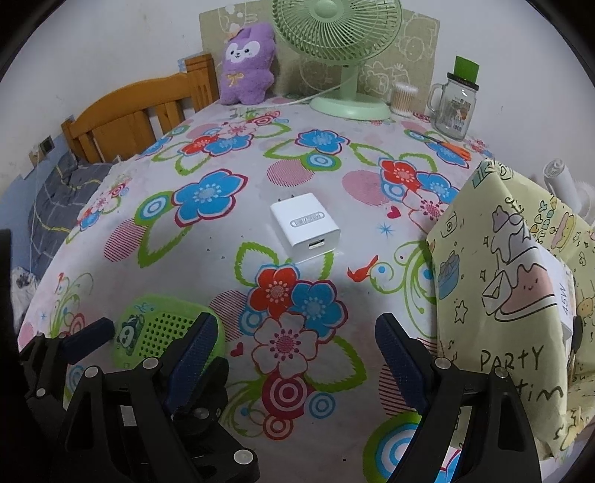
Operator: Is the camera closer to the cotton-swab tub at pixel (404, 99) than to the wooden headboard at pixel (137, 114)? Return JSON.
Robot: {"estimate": true}
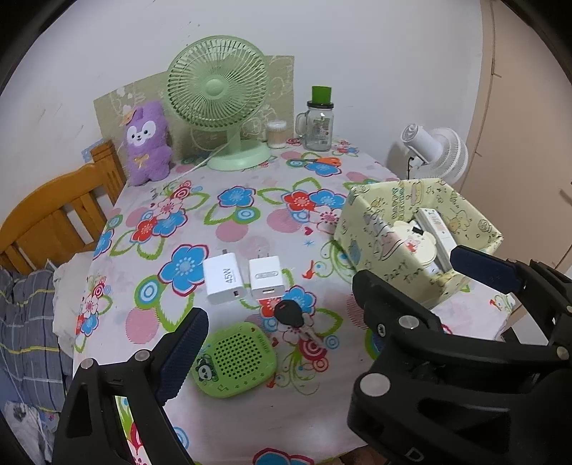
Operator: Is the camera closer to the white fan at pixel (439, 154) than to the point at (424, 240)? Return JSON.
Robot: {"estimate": false}
